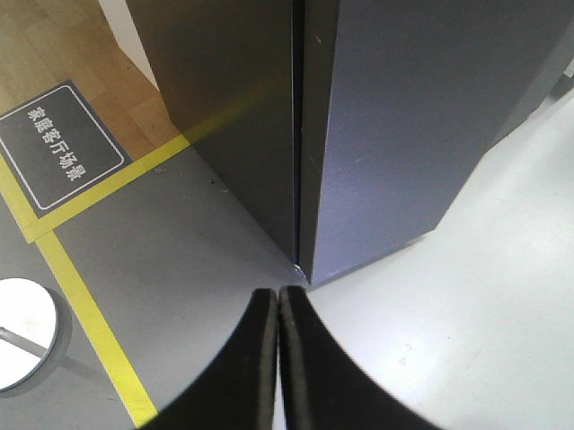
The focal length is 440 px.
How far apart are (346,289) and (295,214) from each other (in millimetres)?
342

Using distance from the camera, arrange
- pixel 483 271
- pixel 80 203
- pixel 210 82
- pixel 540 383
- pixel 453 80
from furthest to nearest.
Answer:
pixel 80 203 > pixel 483 271 > pixel 540 383 > pixel 210 82 > pixel 453 80

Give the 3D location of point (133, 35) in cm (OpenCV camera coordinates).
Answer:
(-46.3, -54.2, 131.2)

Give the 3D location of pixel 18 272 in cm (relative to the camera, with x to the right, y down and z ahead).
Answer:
(-73.1, 15.6, 120.8)

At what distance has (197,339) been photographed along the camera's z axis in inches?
43.73

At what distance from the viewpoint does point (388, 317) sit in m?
1.11

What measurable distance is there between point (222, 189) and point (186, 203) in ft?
0.36

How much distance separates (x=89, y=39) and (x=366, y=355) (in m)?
1.42

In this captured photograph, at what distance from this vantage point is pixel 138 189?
51.29 inches

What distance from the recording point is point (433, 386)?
1033 millimetres

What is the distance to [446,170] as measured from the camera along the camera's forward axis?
87.2cm

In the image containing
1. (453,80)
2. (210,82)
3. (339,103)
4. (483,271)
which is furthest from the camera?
(483,271)

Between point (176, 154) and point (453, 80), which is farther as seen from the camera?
point (176, 154)

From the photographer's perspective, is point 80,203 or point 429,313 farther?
point 80,203

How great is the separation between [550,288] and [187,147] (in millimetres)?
1053

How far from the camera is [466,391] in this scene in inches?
40.40

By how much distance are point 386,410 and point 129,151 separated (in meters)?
1.41

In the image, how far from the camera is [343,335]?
42.92 inches

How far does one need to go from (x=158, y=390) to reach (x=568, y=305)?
3.272 feet

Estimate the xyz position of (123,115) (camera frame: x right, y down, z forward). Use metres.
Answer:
(-0.531, -0.324, 1.420)

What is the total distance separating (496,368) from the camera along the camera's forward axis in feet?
3.43

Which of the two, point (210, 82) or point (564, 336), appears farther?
point (564, 336)

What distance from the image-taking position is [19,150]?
138.4 cm
